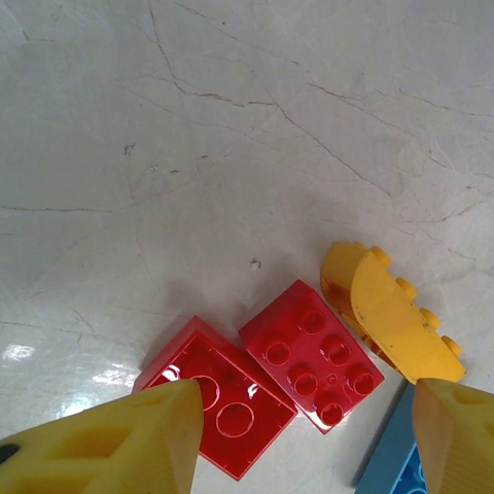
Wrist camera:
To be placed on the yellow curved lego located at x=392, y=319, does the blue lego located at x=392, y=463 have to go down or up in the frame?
up

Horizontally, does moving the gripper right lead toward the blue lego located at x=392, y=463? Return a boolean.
true

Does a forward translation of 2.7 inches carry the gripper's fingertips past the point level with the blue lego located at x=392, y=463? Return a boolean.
true

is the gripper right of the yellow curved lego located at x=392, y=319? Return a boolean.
false

